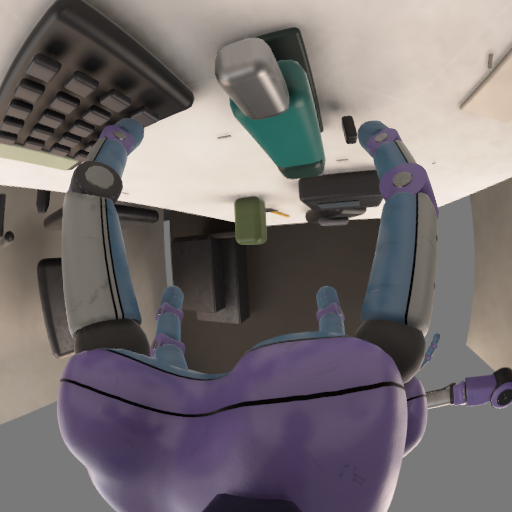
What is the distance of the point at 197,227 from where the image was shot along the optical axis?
256.6 centimetres

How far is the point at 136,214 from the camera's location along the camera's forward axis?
1153mm

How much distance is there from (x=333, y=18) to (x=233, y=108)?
96 millimetres

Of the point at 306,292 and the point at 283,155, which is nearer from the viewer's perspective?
the point at 283,155

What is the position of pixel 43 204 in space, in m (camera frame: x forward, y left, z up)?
(0.952, 1.325, 0.321)

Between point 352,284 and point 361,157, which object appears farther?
point 352,284

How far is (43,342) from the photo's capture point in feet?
4.599

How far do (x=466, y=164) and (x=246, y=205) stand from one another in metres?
0.530

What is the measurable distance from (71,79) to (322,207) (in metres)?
0.485

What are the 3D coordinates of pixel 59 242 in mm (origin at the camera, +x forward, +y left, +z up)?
(1700, 1994, 137)

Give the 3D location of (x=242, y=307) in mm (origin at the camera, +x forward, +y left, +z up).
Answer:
(2127, 129, -491)

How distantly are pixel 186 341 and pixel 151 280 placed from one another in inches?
39.37

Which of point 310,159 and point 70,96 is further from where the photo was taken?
point 310,159

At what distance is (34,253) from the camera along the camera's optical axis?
142.2 centimetres

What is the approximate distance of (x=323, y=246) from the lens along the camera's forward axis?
82.20 inches

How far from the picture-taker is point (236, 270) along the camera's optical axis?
2054mm

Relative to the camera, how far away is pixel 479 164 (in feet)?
0.854

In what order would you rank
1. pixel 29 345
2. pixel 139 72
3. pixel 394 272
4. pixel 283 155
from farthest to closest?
1. pixel 29 345
2. pixel 283 155
3. pixel 139 72
4. pixel 394 272

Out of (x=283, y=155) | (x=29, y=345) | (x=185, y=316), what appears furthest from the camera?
(x=185, y=316)

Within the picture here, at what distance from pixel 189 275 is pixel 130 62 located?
6.593 feet

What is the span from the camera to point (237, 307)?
2.063m

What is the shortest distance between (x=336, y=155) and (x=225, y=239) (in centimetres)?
179.5

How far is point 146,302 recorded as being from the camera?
9.411 ft
